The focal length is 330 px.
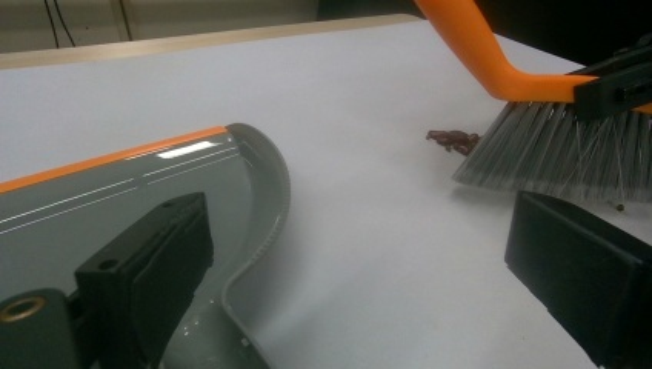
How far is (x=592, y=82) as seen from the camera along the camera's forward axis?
0.636 feet

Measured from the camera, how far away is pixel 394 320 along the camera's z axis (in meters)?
0.16

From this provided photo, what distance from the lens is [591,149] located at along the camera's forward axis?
20.7cm

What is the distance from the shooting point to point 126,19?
1.21 metres

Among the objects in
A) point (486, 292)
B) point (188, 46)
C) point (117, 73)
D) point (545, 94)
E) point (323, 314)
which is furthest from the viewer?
point (188, 46)

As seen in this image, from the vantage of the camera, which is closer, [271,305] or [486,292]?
[271,305]

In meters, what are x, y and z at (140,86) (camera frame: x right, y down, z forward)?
(-0.165, -0.087, 0.294)

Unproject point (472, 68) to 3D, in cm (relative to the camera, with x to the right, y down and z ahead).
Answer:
(8.9, -7.1, 20.2)

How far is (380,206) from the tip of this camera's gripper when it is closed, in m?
0.11

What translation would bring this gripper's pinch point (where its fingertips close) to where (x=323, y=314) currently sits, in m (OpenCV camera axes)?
(-0.011, 0.054, 0.044)

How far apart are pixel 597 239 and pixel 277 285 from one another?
0.440ft

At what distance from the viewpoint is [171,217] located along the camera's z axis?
0.07 m

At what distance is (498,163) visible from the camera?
0.22 m

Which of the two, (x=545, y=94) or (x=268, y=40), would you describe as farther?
(x=268, y=40)

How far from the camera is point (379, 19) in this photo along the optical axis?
621 mm

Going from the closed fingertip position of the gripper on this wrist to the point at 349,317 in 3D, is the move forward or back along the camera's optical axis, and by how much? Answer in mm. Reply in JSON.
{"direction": "forward", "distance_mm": 45}

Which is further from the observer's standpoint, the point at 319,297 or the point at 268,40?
the point at 268,40

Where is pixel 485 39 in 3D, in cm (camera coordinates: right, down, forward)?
(9.2, -8.4, 19.2)

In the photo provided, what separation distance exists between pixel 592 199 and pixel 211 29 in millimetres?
1528

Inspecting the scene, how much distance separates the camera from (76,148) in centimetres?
22.4

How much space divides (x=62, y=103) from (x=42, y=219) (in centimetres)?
13.1

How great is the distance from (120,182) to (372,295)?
0.528 feet

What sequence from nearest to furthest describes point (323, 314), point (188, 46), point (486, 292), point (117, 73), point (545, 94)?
point (323, 314)
point (486, 292)
point (545, 94)
point (117, 73)
point (188, 46)

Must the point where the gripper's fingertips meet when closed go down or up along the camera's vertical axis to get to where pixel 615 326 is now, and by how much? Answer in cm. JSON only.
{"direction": "down", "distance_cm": 1.9}

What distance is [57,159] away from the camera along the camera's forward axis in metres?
0.21

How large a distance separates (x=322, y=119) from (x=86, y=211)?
18.3 centimetres

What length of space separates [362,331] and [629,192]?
19.3cm
